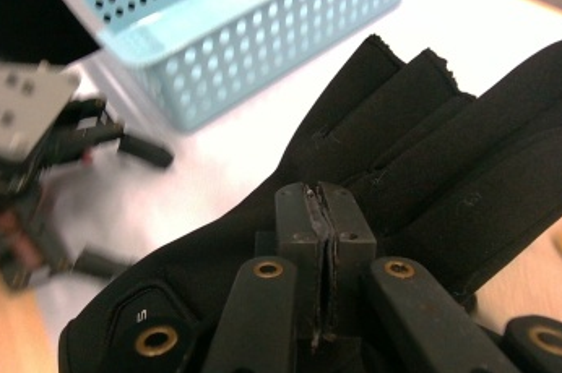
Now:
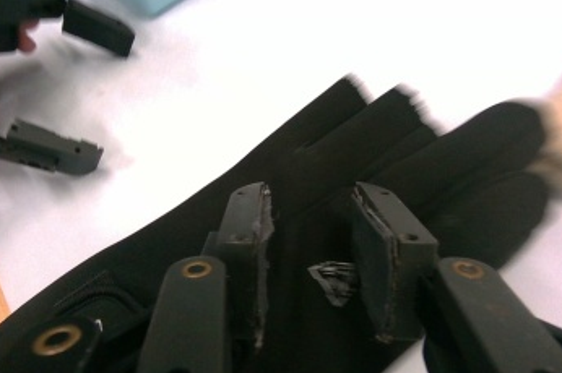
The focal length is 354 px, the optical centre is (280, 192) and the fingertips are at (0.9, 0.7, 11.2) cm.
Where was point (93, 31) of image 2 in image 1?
[141, 151]
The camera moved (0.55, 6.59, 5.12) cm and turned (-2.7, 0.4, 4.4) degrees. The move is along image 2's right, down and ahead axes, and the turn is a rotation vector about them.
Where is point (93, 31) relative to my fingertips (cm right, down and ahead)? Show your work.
Same point in image 1: (141, 151)
Lens distortion: small
Corrected for the turn = (141, 151) rotated by (2.7, -0.4, -4.4) degrees = (134, 145)
Disparity in y = 145 - 31 = 114 px
Pixels from centre = 145 - 192 = -47 px
Depth = (focal length × move down - pixels from centre × move ahead) / disparity = (354 × 6.59 - (-47) × 5.12) / 114 = (2332.86 - (-240.64)) / 114 = 2573.5 / 114 = 22.6 cm
Right of the camera ≈ -12.1 cm
Down from the camera ≈ -10.4 cm
Offset = (right, down, depth) - fingertips = (-12.1, -10.4, 22.6) - (0.9, 0.7, 11.2) = (-13.0, -11.1, 11.4) cm
If I closed now, would that point be between the fingertips? no
